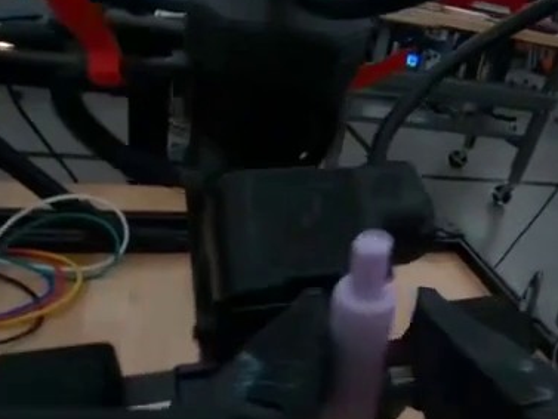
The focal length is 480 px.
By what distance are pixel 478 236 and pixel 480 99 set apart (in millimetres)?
756

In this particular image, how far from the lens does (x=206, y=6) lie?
160mm

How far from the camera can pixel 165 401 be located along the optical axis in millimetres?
166

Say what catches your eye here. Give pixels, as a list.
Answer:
- handle (351, 342)

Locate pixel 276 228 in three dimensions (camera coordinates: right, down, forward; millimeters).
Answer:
(0, 6, 139)

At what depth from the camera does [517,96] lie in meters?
2.63

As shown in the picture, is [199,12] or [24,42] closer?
[199,12]

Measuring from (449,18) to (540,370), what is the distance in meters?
2.61

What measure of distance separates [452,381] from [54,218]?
0.60 metres

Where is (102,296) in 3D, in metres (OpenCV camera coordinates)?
(-0.195, 0.098, 0.550)

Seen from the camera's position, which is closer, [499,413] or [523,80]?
[499,413]

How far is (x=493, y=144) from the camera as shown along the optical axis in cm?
375.3

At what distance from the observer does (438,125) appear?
115.01 inches

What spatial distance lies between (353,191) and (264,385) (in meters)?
0.09

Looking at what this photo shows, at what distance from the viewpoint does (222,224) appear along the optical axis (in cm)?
14.5

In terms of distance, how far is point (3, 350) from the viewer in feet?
1.53

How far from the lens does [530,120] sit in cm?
281.8

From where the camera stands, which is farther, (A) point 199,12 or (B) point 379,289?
(A) point 199,12
